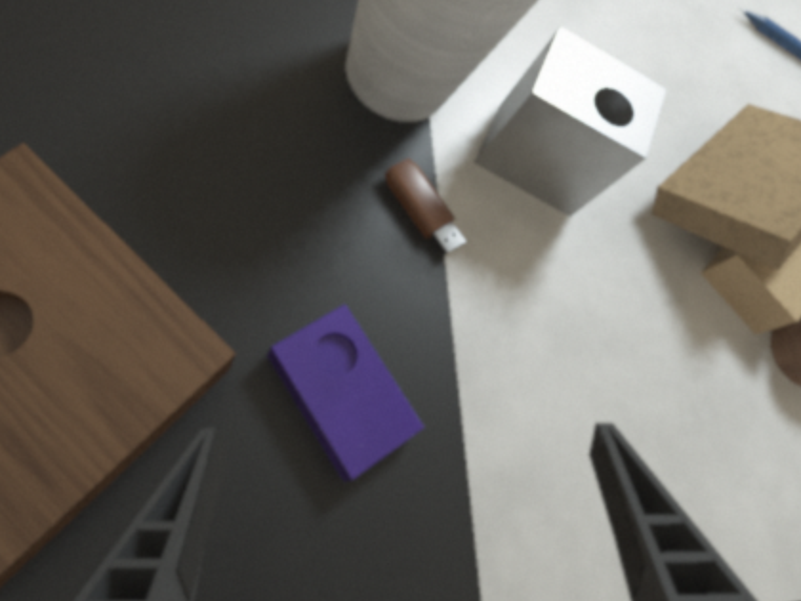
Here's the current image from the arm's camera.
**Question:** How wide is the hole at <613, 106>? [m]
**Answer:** 0.022 m

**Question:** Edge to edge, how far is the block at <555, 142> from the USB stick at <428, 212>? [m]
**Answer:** 0.034 m

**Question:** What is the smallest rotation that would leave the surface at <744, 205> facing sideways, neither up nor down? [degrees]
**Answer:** 56 degrees

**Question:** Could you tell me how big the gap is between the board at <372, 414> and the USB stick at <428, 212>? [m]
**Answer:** 0.059 m

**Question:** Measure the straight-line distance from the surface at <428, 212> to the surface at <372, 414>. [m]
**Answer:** 0.102 m

